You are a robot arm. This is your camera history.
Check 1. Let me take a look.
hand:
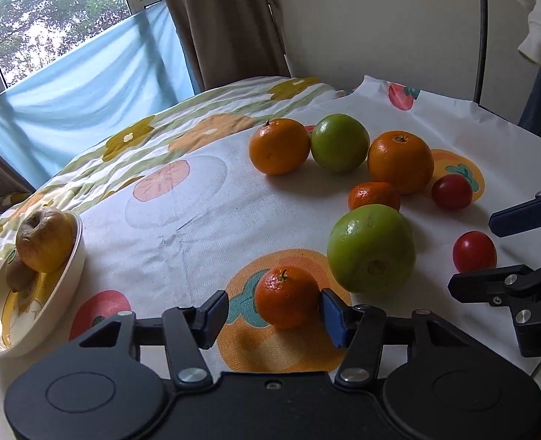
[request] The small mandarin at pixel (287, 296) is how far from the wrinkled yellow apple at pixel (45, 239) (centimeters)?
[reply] 24.8
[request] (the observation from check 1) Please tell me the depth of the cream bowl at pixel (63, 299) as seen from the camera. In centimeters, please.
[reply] 18.6
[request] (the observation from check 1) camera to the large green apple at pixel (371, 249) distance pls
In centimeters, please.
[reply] 13.6
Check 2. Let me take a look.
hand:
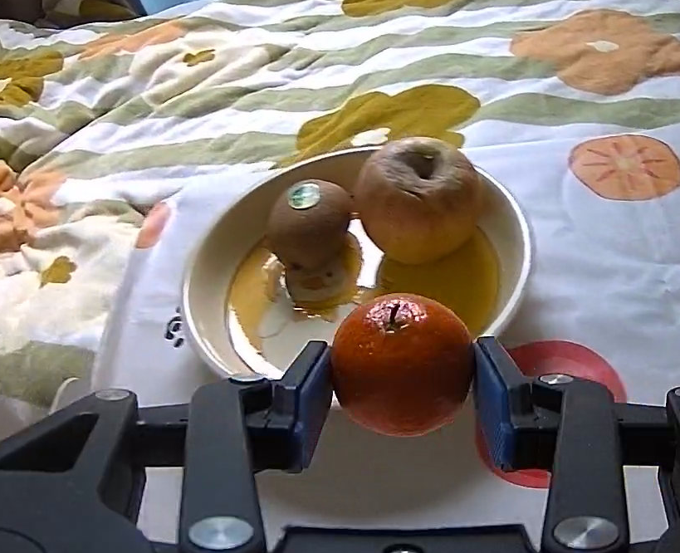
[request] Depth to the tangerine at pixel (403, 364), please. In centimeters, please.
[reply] 13.8
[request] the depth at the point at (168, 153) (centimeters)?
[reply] 91.7
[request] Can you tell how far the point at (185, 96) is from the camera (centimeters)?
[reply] 102.0
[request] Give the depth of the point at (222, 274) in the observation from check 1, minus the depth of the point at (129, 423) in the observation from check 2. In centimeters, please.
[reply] 10.2
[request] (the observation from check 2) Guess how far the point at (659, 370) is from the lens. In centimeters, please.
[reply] 28.7
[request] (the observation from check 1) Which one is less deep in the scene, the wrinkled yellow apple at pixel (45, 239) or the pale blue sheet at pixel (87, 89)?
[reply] wrinkled yellow apple
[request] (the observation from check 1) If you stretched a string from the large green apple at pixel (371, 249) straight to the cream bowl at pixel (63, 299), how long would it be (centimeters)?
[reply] 24.8
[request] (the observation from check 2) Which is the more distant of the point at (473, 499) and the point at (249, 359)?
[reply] point at (249, 359)
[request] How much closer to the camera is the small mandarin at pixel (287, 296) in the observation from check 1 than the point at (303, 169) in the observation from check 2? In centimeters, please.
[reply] 27.4
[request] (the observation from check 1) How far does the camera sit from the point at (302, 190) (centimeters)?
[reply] 25.0
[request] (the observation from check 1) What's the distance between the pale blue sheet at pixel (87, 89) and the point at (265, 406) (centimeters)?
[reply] 171.1
